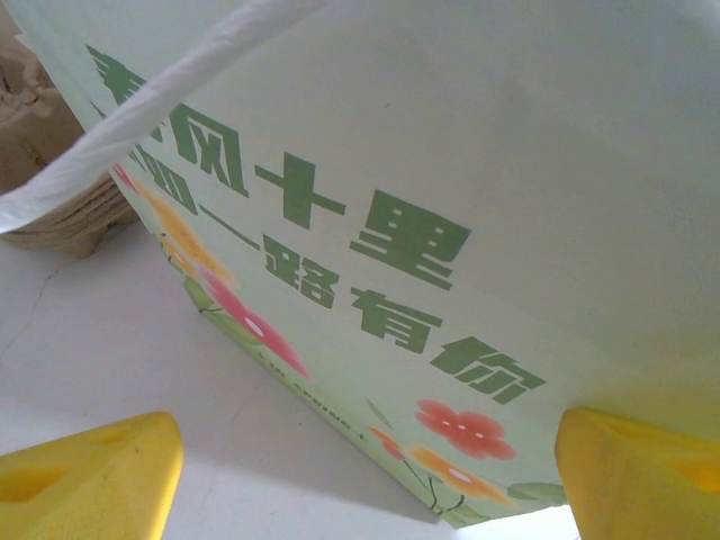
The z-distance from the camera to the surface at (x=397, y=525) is 24.1 cm.
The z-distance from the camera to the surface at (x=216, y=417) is 26.3 cm.
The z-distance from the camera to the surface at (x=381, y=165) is 6.9 cm.
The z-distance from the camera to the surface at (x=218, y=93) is 8.2 cm.
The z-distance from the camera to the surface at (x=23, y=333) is 28.0 cm.
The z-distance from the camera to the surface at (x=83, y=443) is 7.6 cm.
